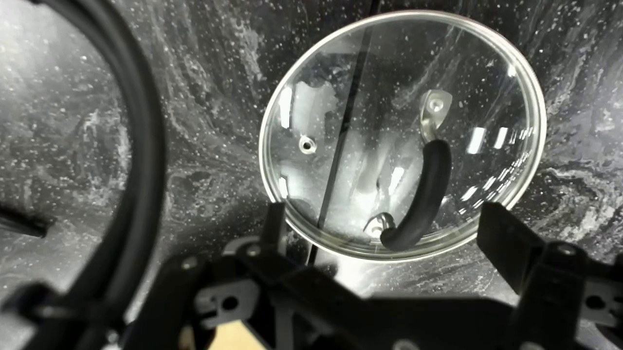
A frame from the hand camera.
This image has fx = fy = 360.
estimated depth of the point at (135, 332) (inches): 3
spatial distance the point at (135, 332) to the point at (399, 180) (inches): 7
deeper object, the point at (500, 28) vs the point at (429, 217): point at (500, 28)
